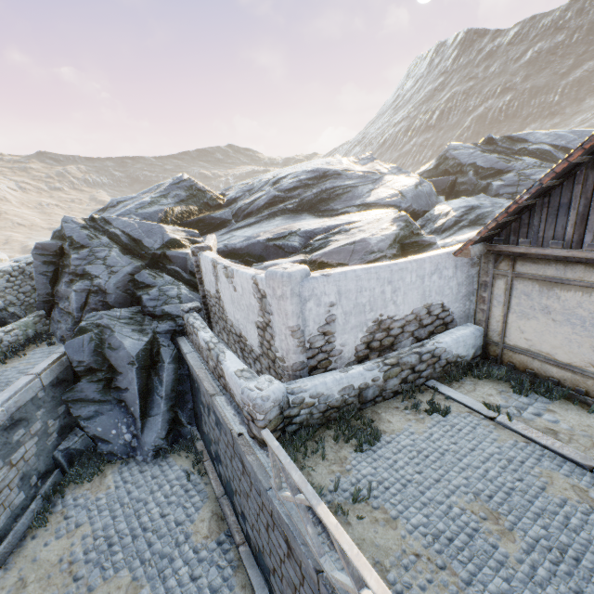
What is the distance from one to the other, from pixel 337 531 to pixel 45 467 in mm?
10546

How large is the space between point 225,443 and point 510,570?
19.7 ft

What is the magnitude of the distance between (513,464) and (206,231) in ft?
59.2

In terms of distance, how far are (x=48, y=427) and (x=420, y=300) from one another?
11867 mm

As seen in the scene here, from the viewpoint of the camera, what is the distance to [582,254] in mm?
5258

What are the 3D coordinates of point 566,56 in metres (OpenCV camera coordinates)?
(62.41, -55.75, 68.75)

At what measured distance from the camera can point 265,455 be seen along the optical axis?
18.2 ft

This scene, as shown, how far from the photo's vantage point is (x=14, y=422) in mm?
8320

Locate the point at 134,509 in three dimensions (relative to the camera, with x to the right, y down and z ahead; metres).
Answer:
(-4.58, 5.97, 8.36)

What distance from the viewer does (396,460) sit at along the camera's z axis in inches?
205

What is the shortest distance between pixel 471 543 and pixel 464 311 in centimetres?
517

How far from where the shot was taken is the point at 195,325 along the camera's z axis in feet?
31.3

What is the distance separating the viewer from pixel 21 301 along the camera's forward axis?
13.2m

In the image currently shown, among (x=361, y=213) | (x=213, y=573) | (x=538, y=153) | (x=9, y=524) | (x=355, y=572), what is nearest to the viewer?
(x=355, y=572)

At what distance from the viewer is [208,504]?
325 inches

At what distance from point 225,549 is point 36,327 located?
39.1ft

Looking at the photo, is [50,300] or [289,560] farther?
[50,300]

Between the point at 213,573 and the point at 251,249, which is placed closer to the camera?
the point at 213,573

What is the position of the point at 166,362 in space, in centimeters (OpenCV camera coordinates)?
(-464, 233, 1058)

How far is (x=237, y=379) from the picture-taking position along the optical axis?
6395 mm

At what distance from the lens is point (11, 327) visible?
11508mm

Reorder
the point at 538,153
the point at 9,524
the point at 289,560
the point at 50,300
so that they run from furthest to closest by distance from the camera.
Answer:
the point at 538,153 → the point at 50,300 → the point at 9,524 → the point at 289,560

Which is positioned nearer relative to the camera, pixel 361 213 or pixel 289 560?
pixel 289 560
